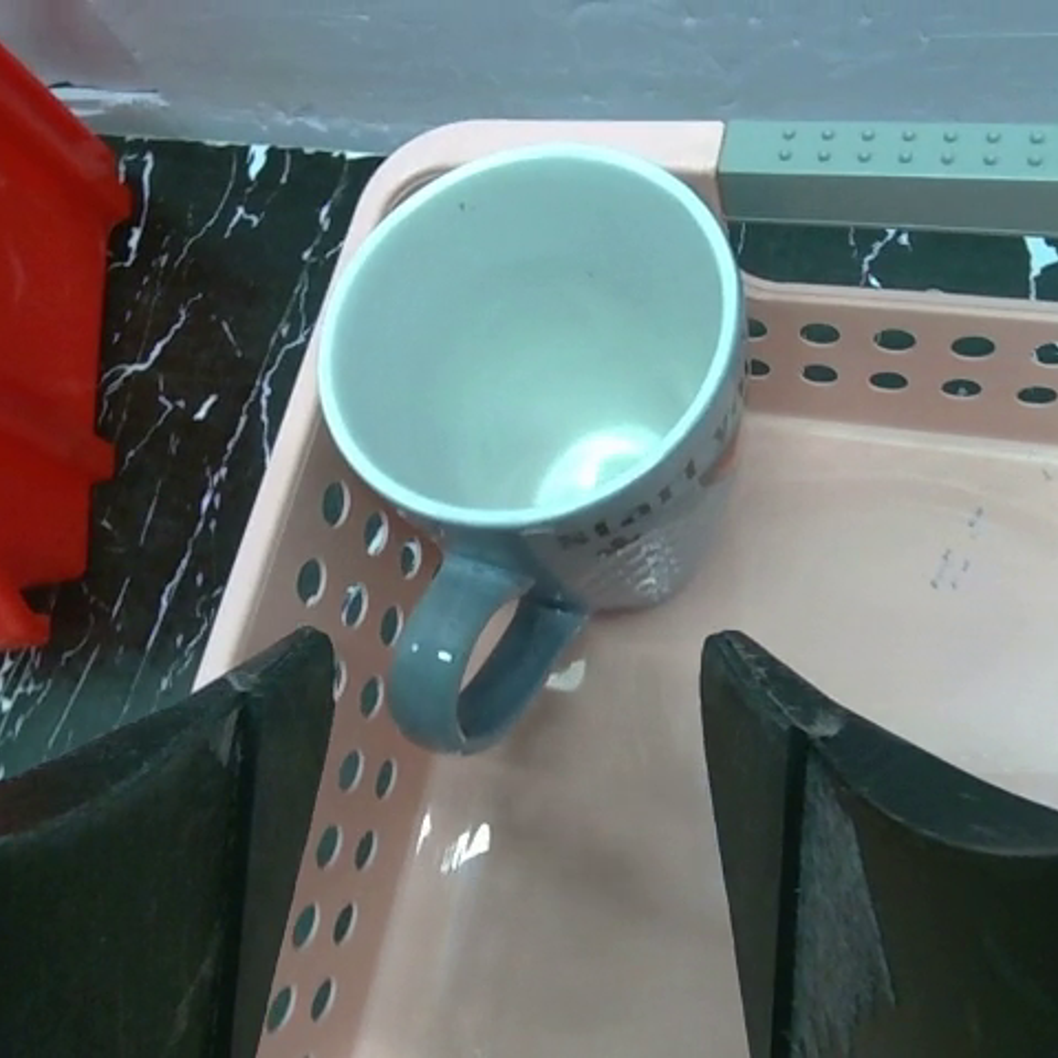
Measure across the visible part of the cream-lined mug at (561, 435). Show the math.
Actual size ≈ 5.9 cm
Edge pixels: (363, 480), (742, 395)
Size in pixels = sqrt((742 - 363)^2 + (480 - 395)^2) = 388 px
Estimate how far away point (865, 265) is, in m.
0.236
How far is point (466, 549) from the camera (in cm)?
15.2
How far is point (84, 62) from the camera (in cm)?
30.7
